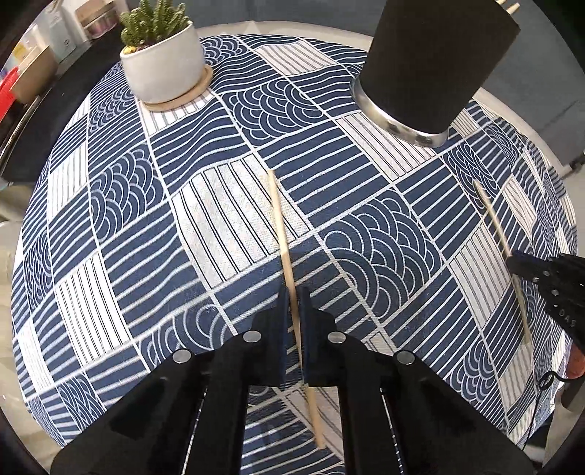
Question: At what distance from the camera does the point at x=320, y=121 appear (centimeters)? Use a full sentence.
Answer: Measured from the camera, the point at x=320, y=121 is 16.7cm away.

Question: camera to the point at x=192, y=167 distance pls
I need it in centimeters. Use a full sentence.
Answer: The distance from the camera to the point at x=192, y=167 is 14.7cm.

Question: How far back from the lens is the point at x=361, y=256 (centimeters)? Use a full sentence.
Answer: The camera is separated from the point at x=361, y=256 by 13.7cm.

